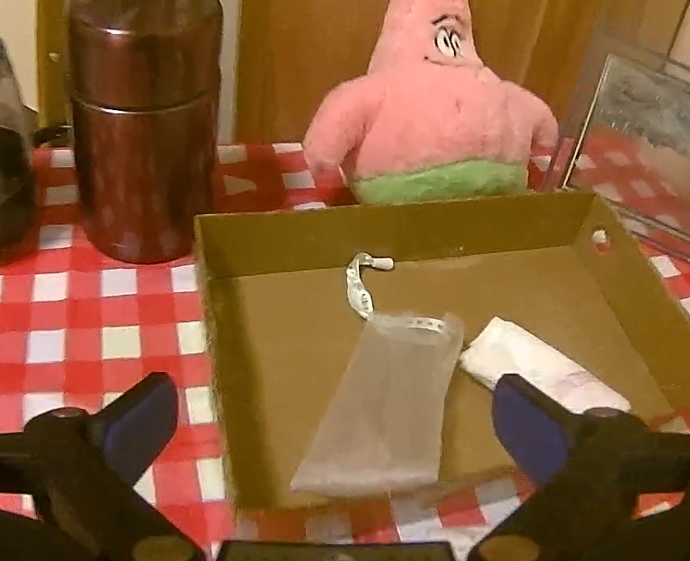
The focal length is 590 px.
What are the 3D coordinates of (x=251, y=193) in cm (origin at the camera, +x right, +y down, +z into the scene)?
(-8.2, -7.6, 51.3)

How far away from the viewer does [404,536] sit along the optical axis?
1.052 feet

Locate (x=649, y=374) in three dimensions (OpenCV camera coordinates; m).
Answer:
(0.242, 0.078, 0.423)

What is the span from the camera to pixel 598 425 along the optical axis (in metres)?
0.093

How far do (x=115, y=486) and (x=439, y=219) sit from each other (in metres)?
0.400

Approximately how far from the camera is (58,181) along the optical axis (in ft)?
1.598

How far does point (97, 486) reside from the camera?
0.073m

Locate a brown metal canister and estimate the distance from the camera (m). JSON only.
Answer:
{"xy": [146, 116], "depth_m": 0.359}

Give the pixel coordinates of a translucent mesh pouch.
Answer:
(384, 411)

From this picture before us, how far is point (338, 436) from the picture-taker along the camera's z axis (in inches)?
13.26

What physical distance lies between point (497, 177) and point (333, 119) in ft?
0.449

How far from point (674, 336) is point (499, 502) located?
188 mm

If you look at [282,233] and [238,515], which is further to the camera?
[282,233]

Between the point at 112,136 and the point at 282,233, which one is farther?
the point at 282,233

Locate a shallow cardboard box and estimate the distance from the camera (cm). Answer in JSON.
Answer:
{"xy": [638, 291], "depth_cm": 43.5}

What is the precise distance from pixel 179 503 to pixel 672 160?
505 millimetres

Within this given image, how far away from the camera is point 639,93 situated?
1.574ft

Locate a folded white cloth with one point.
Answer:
[543, 368]

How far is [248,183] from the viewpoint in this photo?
522 mm

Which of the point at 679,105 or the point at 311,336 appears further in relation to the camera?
the point at 679,105

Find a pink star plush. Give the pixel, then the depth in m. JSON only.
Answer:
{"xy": [436, 85], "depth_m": 0.428}

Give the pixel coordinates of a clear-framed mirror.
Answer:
[677,148]

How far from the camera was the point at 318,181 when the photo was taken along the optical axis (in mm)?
531
